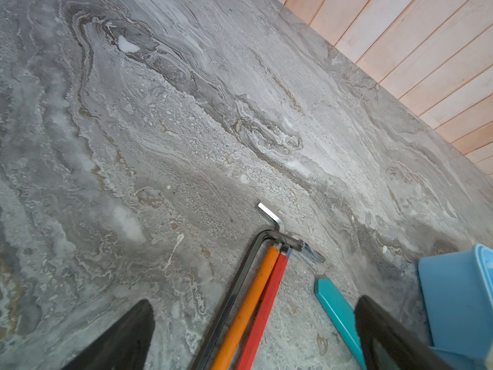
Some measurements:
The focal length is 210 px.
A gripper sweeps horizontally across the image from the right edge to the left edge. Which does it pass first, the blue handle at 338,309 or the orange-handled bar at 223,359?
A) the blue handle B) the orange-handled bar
A)
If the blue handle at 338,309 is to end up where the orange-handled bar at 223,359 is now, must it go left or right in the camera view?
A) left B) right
A)
